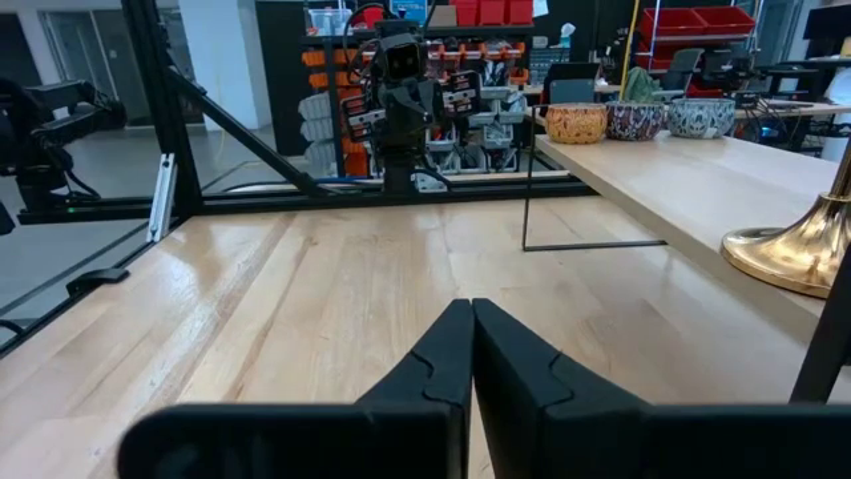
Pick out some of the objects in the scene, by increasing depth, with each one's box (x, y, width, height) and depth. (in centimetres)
brass lamp base: [721, 194, 130, 104], 16.5 cm
orange patterned bowl: [547, 104, 61, 40], 43.7 cm
black patterned bowl: [606, 101, 59, 40], 44.1 cm
blue patterned bowl: [668, 98, 67, 40], 45.0 cm
red storage bin: [640, 8, 67, 33], 420.5 cm
red storage bin: [637, 41, 52, 19], 432.5 cm

